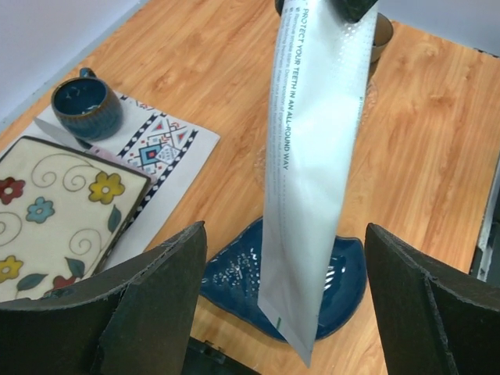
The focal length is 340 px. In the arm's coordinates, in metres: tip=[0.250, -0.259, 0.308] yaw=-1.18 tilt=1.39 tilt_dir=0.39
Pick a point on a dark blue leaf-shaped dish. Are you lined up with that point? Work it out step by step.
Dark blue leaf-shaped dish: pixel (230, 281)
Spot straight below the gripper: (284, 230)
Gap right in the image: about -0.067 m
Gap up in the image: about 0.043 m (measured parallel to the ground, though from here the point appears below the landing spot)
Image right, in the arm's axes = (cos(yaw), sin(yaw)) = (cos(-1.18), sin(-1.18)) = (0.381, -0.925)
Image up, in the arm's axes = (-sin(yaw), cos(yaw)) = (0.925, 0.381)
Move = gap right * image right + gap up * image up = -0.067 * (0.381, -0.925) + 0.043 * (0.925, 0.381) = (0.014, 0.078) m
Target = tip + move = (0.250, -0.259) + (0.014, 0.078) = (0.264, -0.181) m
Distance to move = sqrt(0.014^2 + 0.078^2) = 0.079 m
Lined up (within 0.02 m)? 0.079 >= 0.02, so no
